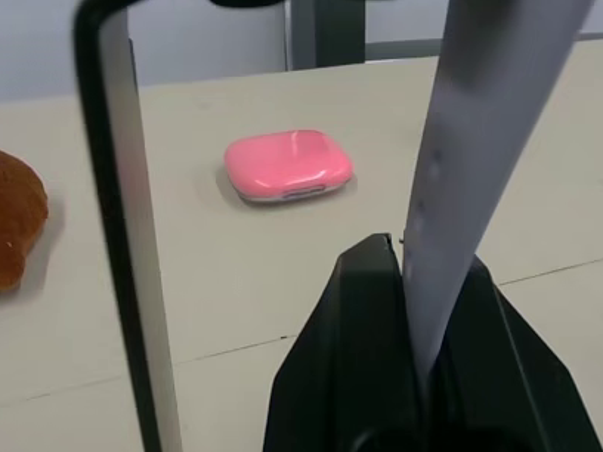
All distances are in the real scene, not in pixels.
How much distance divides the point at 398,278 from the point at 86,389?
215 millimetres

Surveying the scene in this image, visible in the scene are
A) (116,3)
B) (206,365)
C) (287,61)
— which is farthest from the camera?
(287,61)

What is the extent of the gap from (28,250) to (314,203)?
16.4 cm

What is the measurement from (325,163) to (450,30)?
0.326m

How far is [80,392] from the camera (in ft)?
0.823

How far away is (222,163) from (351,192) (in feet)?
0.334

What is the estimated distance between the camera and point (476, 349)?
62mm

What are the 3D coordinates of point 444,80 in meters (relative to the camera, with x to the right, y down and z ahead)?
(0.015, -0.016, 0.061)

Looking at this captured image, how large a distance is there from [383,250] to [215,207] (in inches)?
12.03

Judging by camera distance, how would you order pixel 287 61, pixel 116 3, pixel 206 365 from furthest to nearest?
pixel 287 61 → pixel 206 365 → pixel 116 3

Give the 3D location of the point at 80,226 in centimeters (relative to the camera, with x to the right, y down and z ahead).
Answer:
(-13.1, 0.0, 35.9)

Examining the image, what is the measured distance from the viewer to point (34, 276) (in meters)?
0.317

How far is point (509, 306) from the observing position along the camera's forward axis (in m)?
0.068

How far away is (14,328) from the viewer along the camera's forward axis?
11.16 inches

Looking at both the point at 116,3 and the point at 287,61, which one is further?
the point at 287,61

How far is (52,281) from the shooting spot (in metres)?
0.314

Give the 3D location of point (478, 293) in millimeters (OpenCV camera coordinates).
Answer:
(21, 8, 69)

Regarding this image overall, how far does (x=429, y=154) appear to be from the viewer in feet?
0.201

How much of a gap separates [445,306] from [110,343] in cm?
24.1

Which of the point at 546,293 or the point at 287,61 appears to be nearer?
the point at 546,293

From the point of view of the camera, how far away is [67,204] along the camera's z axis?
38.1 cm

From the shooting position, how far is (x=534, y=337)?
0.064 meters

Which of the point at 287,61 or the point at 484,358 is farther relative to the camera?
the point at 287,61
